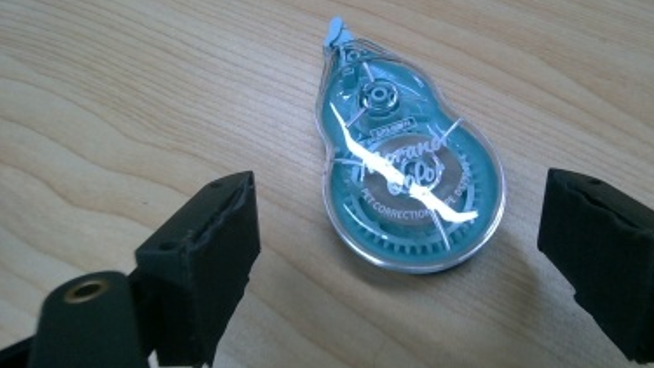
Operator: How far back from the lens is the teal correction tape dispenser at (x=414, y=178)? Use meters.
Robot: 0.107 meters from the camera.
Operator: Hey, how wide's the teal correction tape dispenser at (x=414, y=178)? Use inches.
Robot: Probably around 1.9 inches.
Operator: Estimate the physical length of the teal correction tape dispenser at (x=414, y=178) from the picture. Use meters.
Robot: I make the teal correction tape dispenser at (x=414, y=178) about 0.071 meters.
